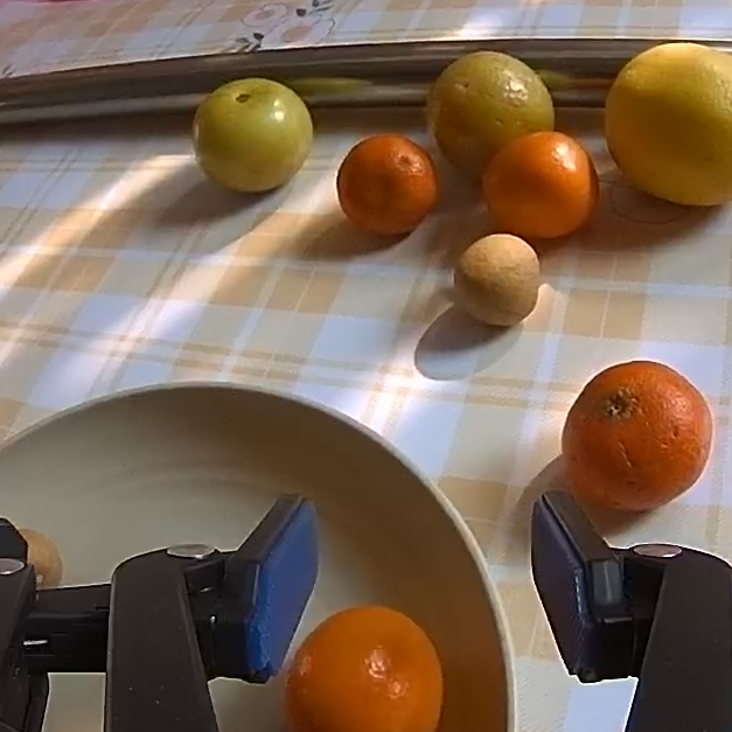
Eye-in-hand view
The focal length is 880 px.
Real-world size check: the yellow lemon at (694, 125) or the orange at (537, 183), which is smaller?
(A) the yellow lemon (B) the orange
B
hey, in this photo is the orange at (537, 183) on the left or right side of the yellow lemon?
(A) right (B) left
B
Looking at the gripper camera image, is the green apple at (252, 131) narrower than 3 centimetres?
(A) No (B) Yes
A
With respect to the green apple, is the orange at (537, 183) on the right or the left as seen in the photo?
(A) right (B) left
A
